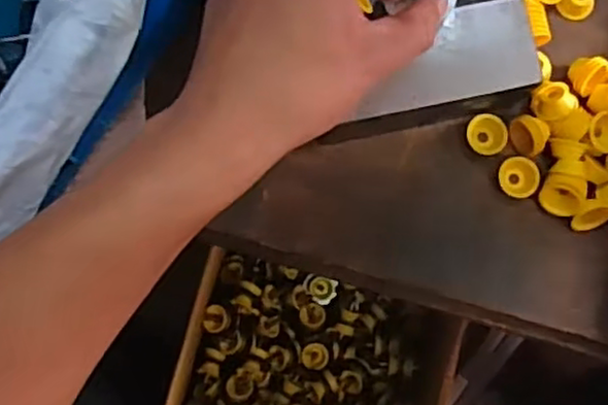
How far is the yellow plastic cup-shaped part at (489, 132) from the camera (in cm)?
42.5
